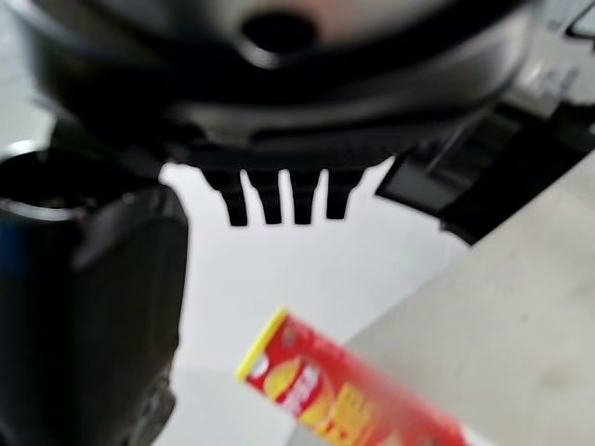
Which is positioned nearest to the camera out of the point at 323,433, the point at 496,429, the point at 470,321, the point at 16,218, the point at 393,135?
the point at 16,218

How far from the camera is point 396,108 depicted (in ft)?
0.198

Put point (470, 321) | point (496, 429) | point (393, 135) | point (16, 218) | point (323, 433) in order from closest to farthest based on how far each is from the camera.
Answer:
point (16, 218) < point (393, 135) < point (323, 433) < point (496, 429) < point (470, 321)

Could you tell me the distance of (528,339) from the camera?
287mm

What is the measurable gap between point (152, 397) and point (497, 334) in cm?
37.3

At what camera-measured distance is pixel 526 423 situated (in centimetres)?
23.8

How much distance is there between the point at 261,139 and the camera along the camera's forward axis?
6.7 centimetres

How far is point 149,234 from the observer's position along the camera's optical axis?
0.061 metres

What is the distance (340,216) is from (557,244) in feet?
1.078

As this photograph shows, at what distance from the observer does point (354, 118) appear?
61 mm

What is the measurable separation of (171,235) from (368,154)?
5.5 cm

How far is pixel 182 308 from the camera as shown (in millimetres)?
82

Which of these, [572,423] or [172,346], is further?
[572,423]

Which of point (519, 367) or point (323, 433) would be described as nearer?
point (323, 433)

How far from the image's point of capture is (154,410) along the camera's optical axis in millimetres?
79

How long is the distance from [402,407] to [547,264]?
0.815 feet

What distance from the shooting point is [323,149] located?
7.2 centimetres

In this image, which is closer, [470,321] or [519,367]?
[519,367]

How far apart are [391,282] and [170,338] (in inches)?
43.22

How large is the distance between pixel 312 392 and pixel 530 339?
9.54 inches

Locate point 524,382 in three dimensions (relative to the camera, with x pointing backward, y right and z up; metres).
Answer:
(-0.265, 0.216, -0.142)

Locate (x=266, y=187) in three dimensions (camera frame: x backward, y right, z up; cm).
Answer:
(-11.4, -1.2, 1.9)

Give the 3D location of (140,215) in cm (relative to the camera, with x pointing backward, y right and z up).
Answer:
(-5.8, -3.2, 0.4)
